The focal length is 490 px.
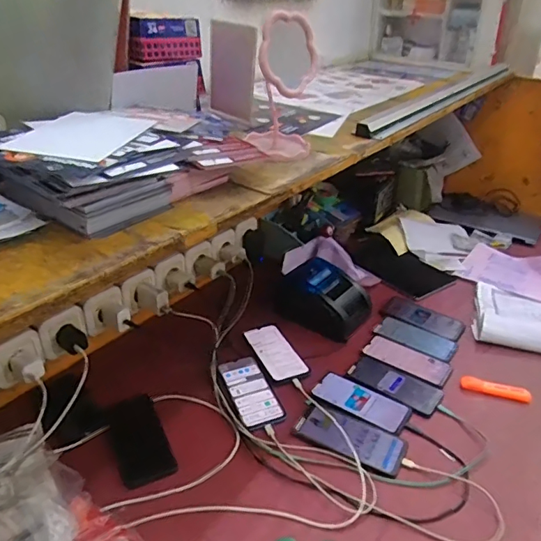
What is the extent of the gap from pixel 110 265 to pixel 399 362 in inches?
27.18

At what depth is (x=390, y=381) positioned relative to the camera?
908mm

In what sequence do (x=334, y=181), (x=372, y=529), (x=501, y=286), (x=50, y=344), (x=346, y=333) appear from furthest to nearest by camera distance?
1. (x=334, y=181)
2. (x=501, y=286)
3. (x=346, y=333)
4. (x=50, y=344)
5. (x=372, y=529)

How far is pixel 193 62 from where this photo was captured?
75.3cm

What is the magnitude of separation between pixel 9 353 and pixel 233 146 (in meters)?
0.491

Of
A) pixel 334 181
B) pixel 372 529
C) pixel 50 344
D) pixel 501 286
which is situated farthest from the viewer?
pixel 334 181

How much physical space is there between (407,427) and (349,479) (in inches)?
6.45

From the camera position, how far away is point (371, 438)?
79.3 cm

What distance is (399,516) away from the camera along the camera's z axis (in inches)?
26.53

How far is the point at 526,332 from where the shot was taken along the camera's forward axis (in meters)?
1.037

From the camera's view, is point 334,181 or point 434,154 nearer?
point 334,181

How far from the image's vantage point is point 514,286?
124.8 cm

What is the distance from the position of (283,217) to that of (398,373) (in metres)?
0.540

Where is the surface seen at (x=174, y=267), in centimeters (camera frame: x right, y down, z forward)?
(-20.1, -0.7, 103.1)

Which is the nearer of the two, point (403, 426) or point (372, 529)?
point (372, 529)

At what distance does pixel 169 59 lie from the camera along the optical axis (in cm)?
72.7

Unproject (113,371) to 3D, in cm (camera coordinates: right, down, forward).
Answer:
(-27.4, 17.7, 85.9)

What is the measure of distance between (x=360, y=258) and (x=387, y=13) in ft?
2.647

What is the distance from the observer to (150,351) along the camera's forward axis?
35.73 inches

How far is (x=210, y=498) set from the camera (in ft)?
2.262

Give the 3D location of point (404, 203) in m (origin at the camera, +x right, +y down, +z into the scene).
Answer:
(0.456, -0.230, 1.684)

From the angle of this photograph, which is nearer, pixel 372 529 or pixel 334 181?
pixel 372 529

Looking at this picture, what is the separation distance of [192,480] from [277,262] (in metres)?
0.621
